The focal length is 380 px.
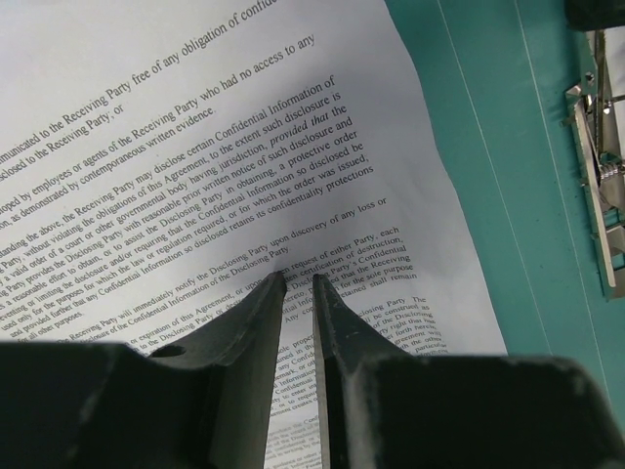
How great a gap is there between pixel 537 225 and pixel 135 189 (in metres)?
0.149

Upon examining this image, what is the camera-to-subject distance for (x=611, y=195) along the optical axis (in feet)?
0.458

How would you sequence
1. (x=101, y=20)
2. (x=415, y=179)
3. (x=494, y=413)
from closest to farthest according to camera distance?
(x=494, y=413), (x=101, y=20), (x=415, y=179)

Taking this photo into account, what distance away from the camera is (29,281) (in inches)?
5.77

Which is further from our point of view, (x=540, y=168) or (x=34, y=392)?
(x=540, y=168)

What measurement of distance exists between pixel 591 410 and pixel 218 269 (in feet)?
0.430

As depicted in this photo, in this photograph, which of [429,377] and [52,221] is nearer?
[429,377]

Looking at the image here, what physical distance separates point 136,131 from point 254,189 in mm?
42

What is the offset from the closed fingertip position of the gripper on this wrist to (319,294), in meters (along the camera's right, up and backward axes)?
(0.009, 0.000, 0.031)

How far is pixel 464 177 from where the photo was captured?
0.136 meters

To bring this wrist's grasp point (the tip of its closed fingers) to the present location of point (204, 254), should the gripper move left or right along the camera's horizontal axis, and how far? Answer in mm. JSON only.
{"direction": "left", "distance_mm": 34}

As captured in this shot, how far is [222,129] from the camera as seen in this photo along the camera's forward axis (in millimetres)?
124

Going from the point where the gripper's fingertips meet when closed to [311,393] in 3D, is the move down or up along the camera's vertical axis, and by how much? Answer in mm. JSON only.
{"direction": "down", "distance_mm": 57}

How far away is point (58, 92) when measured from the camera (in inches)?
4.58

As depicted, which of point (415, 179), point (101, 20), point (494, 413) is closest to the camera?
point (494, 413)

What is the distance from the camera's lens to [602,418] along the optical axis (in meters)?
0.031

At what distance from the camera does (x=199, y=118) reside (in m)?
0.122

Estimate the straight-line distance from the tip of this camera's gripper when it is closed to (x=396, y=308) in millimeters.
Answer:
45

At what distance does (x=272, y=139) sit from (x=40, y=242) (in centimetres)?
9.5

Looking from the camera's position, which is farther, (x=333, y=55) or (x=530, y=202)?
(x=530, y=202)

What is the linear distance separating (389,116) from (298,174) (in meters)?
0.036

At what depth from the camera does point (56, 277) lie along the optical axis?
14.6cm

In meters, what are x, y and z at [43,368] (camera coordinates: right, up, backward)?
(-0.023, -0.011, -0.033)

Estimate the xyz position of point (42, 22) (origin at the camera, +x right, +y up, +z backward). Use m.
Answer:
(-0.077, 0.061, -0.108)

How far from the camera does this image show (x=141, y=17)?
0.357 feet

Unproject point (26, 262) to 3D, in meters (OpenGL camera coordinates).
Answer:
(-0.107, -0.010, -0.143)
